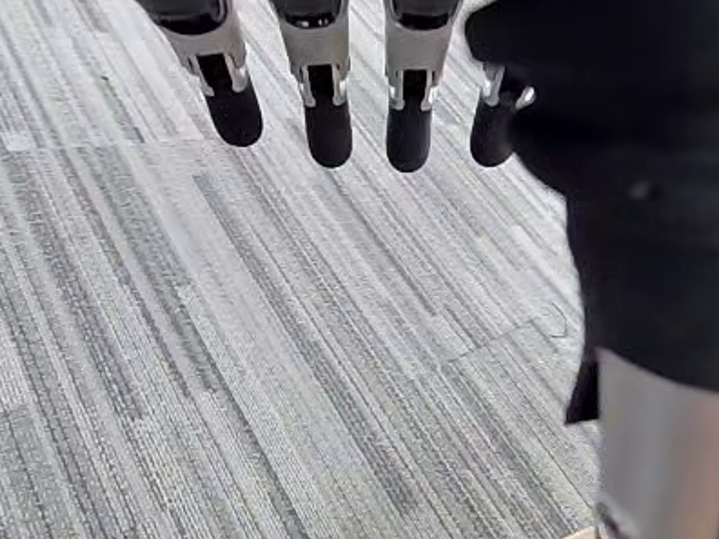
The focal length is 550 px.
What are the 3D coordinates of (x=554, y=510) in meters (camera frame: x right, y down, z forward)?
(0.250, 0.308, 0.693)

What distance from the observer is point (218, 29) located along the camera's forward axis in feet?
0.436

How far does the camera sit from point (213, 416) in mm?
577

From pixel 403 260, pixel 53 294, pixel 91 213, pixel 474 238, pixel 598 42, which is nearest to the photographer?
pixel 598 42

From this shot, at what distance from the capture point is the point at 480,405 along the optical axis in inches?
29.48

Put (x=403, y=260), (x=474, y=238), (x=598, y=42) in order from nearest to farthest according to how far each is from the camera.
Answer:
(x=598, y=42), (x=403, y=260), (x=474, y=238)

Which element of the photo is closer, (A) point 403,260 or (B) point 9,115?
(B) point 9,115

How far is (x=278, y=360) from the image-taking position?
2.149 feet

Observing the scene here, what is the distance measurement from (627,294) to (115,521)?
1.744 feet

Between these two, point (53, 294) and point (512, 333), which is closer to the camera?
point (53, 294)

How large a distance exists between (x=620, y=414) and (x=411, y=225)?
87.8cm

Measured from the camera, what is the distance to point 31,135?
708mm

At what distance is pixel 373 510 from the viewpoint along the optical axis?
0.588 meters

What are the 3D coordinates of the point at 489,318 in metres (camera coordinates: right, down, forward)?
(0.209, 0.078, 0.869)

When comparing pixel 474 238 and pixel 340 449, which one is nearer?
pixel 340 449

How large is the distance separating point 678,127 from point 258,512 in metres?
0.564

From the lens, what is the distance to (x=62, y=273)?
60.6cm

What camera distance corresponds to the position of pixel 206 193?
77.4 cm

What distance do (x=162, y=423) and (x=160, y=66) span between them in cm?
61.4

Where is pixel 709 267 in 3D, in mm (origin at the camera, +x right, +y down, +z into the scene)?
(30, 0, 46)

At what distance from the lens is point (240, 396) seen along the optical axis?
604 mm

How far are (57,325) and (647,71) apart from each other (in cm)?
62.0

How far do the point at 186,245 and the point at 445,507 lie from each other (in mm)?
444
